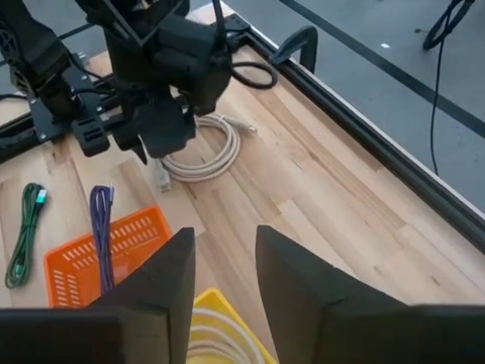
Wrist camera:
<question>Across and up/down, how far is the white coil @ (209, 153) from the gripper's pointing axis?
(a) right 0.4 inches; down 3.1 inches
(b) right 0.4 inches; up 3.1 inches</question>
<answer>(a)</answer>
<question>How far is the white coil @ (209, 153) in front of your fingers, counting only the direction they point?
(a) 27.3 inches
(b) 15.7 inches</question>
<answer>(b)</answer>
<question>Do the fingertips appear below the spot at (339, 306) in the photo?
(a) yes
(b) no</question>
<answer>(b)</answer>
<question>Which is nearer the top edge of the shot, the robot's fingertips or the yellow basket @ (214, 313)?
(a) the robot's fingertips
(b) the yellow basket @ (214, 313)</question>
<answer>(a)</answer>
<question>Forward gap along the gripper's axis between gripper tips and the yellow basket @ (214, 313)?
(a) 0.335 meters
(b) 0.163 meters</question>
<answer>(b)</answer>
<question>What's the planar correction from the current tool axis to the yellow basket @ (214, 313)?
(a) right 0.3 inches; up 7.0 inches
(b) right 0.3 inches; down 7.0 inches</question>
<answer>(b)</answer>
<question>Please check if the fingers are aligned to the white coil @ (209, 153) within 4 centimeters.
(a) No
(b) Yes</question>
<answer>(a)</answer>
